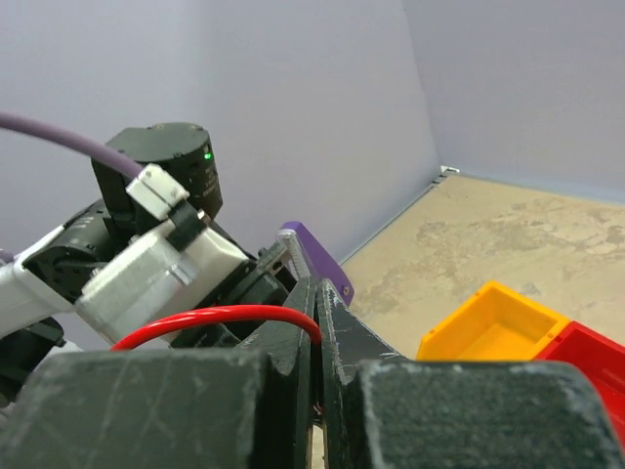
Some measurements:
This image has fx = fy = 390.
[request] Report the depth value at the point at (464, 333). Answer in centimeters. Reply in plain English.
[reply] The point at (464, 333) is at a depth of 56.1 centimetres.
[request] distance from the point at (483, 410) to the point at (111, 361)? Answer in centimeters. Reply in plain English.
[reply] The distance of the point at (483, 410) from the point at (111, 361) is about 3.2 centimetres.
[request] What distance is the point at (20, 60) from the camera at? Answer in centimeters. Reply in plain English.
[reply] From the lens, the point at (20, 60) is about 50.8 centimetres away.
